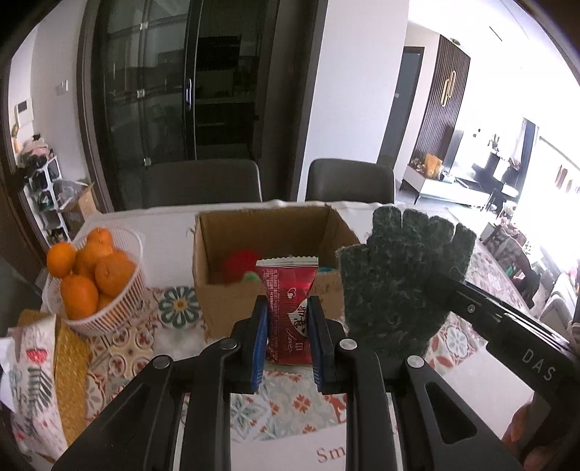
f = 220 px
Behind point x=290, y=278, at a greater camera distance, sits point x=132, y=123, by 93.2 cm.
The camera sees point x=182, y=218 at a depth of 56.3 cm.
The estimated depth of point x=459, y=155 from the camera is 235.7 cm.
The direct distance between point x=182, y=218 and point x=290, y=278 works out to 54.0 cm.
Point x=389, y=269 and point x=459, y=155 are 358.2 cm apart.
